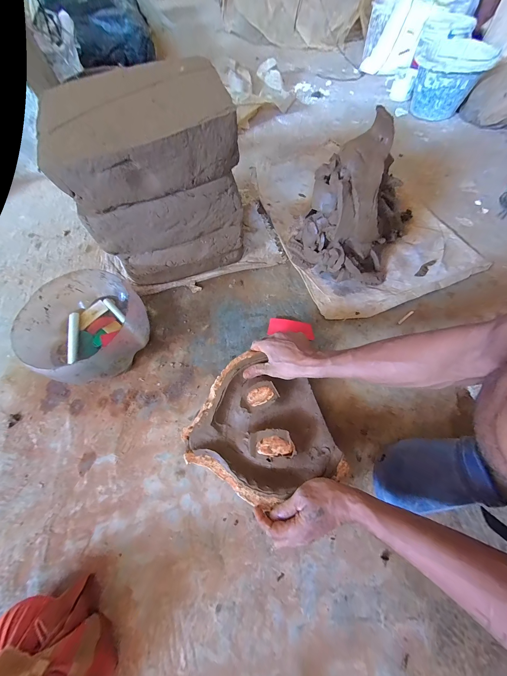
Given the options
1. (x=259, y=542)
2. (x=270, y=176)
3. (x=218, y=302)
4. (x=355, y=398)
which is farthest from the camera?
(x=270, y=176)

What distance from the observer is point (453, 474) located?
0.378 metres

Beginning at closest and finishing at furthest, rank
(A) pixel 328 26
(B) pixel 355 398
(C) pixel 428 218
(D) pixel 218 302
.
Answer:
(B) pixel 355 398 < (D) pixel 218 302 < (C) pixel 428 218 < (A) pixel 328 26

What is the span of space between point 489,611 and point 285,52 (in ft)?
7.151

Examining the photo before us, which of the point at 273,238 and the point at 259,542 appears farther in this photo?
the point at 273,238

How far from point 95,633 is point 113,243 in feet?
2.096

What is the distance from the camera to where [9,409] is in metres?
0.530

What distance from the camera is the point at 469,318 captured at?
566mm

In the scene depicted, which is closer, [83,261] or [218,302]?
[218,302]

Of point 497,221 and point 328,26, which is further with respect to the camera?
point 328,26

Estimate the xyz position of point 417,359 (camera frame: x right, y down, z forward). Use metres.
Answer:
(0.228, 0.030, 0.339)

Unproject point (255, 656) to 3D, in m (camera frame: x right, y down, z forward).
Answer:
(0.003, 0.460, 0.351)

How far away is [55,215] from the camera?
833 mm

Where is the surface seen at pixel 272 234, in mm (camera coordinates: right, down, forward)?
(57, -307, 722)

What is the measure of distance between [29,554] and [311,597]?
0.478 metres

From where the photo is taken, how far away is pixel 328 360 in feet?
1.316

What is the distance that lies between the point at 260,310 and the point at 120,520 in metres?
0.508

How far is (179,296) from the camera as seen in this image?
654 mm

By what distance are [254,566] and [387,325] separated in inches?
21.38

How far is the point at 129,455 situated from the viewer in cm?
48.4

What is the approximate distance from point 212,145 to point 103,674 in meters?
0.797

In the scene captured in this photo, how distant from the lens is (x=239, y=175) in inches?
33.87

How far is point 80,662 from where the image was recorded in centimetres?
32.8
